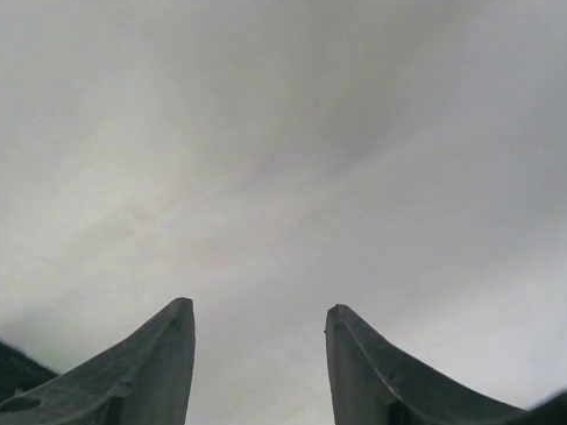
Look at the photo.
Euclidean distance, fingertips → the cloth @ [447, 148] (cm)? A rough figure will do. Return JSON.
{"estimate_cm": 9}
